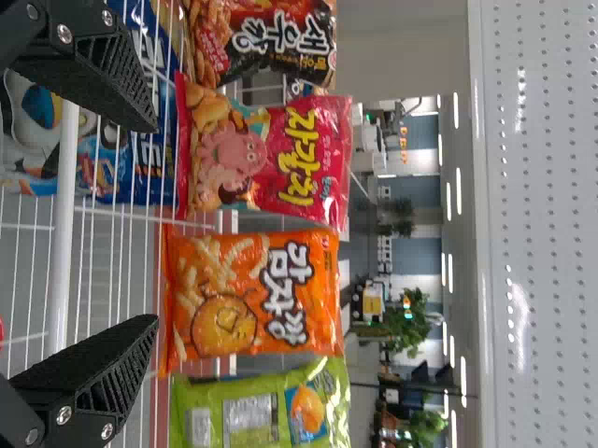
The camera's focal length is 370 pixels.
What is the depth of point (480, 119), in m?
0.441
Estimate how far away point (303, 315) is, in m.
0.438
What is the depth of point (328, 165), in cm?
45.3
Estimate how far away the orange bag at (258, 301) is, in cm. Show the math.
Physical size ≈ 20.6 cm
Endpoints: (165, 299), (338, 303)
Size in pixels = √((338 − 165)² + (303 − 299)²) = 173 px
Depth = focal length × physical size ÷ size in pixels = 370 × 20.6 ÷ 173 = 44.1 cm
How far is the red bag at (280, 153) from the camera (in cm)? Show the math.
Physical size ≈ 20.7 cm
Endpoints: (181, 146), (349, 159)
Size in pixels = √((349 − 181)² + (159 − 146)²) = 169 px
Depth = focal length × physical size ÷ size in pixels = 370 × 20.7 ÷ 169 = 45.3 cm
